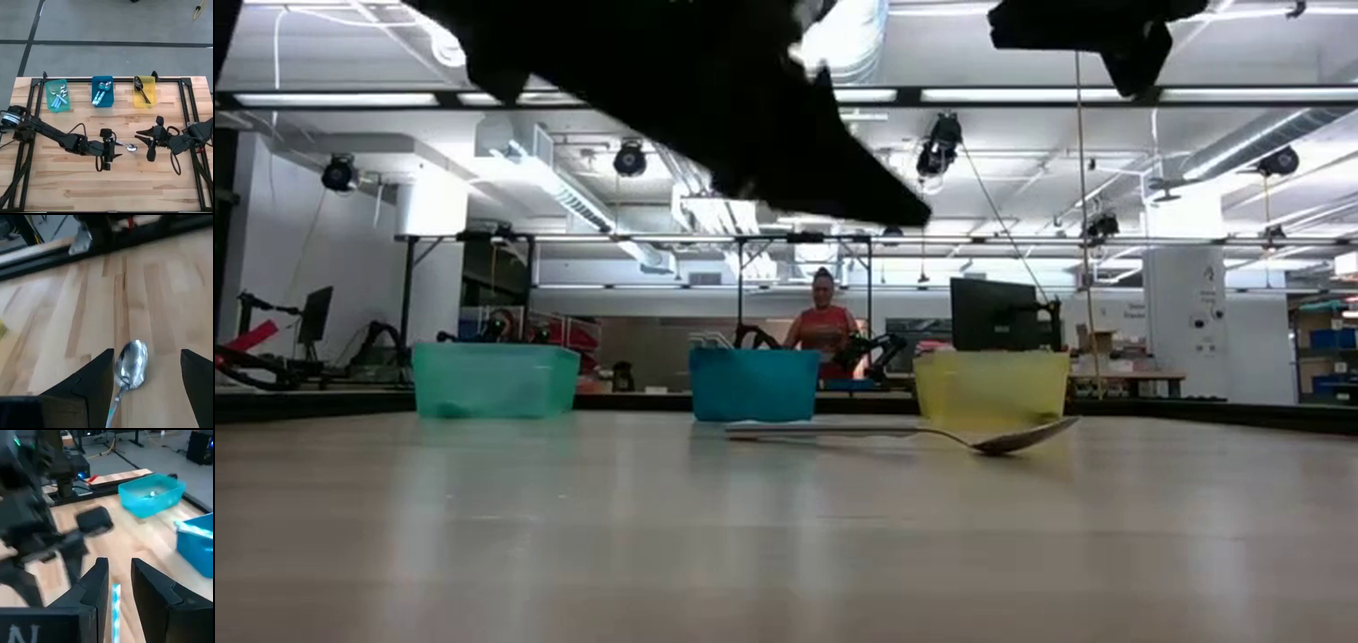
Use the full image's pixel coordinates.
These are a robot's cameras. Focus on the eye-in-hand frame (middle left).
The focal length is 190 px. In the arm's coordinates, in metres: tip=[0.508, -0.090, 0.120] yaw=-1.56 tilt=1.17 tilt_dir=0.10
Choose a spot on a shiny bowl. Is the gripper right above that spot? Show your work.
Shiny bowl: at (133, 365)
Spot straight below the gripper: (167, 425)
Offset right in the picture ~ -0.029 m
Offset up in the picture ~ 0.063 m
Picture right, in the arm's axes = (cos(yaw), sin(yaw)) = (cos(-1.56), sin(-1.56)) = (0.011, -1.000)
Picture up, in the arm's axes = (-sin(yaw), cos(yaw)) = (1.000, 0.011)
Move = offset right * picture right + offset up * picture up = -0.029 * (0.011, -1.000) + 0.063 * (1.000, 0.011) = (0.063, 0.030) m
Goal = tip + move = (0.508, -0.090) + (0.063, 0.030) = (0.571, -0.060) m
Length of the move = sqrt(0.063**2 + 0.030**2) = 0.070 m
Lined up (within 0.02 m)? 0.070 >= 0.02, so no
